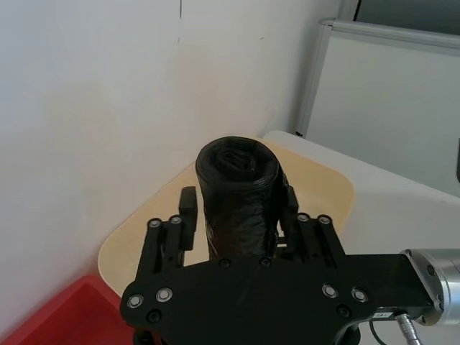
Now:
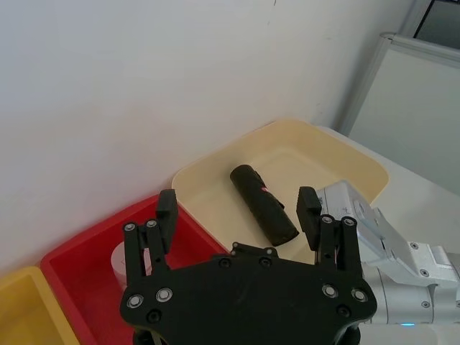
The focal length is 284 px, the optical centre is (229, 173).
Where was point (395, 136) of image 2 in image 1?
[354, 126]
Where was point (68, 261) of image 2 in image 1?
out of view
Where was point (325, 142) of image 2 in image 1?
[281, 156]
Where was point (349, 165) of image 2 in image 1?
[311, 178]
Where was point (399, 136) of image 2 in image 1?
[357, 126]
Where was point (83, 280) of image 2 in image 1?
out of view
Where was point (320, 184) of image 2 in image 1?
hidden
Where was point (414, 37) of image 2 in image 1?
[354, 19]
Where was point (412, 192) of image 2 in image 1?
[382, 192]
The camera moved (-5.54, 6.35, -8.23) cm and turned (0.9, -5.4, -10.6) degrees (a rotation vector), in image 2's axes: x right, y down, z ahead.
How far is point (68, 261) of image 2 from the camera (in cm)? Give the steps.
Same point in image 1: out of view, so can't triangulate
Estimated depth ≈ 35.2 cm
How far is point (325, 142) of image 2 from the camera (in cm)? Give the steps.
Same point in image 1: (281, 156)
Lens distortion: small
Corrected for the turn = (281, 156) rotated by (-0.9, 5.4, 10.6) degrees = (311, 173)
Shift in y = 173 - 142 = 31 px
Pixels from centre = 173 - 173 = 0 px
Depth = (focal length × move down - pixels from centre × move ahead) / shift = (284 × 6.35 - 0 × (-8.23)) / 31 = (1803.4 - 0) / 31 = 1803.4 / 31 = 58.2 cm
